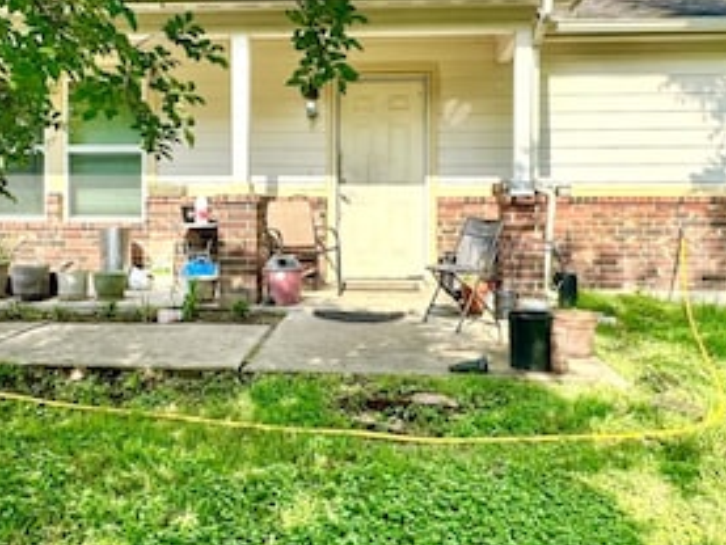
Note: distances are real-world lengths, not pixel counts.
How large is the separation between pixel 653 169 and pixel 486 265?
2.78m

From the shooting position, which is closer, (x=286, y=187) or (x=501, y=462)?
(x=501, y=462)

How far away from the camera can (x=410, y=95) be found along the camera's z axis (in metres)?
7.67

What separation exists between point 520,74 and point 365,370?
3.50 m

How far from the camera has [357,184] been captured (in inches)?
305

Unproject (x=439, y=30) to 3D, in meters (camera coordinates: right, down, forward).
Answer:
(0.70, -2.31, 6.43)

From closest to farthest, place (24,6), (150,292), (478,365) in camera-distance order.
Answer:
(24,6) → (478,365) → (150,292)

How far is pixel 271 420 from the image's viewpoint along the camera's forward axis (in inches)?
135

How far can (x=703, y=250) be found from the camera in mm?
7126

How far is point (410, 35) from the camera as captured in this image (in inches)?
253

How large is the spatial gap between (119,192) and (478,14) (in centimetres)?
429

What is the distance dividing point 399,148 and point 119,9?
507 cm

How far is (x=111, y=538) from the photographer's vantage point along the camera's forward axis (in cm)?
227

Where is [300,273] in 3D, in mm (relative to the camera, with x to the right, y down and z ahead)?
(-629, -6, 6670)

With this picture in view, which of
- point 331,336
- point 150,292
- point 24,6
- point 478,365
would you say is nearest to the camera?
point 24,6

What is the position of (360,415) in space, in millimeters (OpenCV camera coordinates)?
(-24, 718, 3557)

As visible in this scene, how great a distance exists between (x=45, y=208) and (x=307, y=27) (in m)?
6.02

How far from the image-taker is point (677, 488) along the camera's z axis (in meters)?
2.75

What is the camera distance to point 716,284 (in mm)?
7132

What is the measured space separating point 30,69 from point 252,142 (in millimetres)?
5052

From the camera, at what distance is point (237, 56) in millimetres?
6413

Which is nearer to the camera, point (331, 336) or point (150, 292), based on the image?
point (331, 336)

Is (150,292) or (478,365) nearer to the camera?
(478,365)
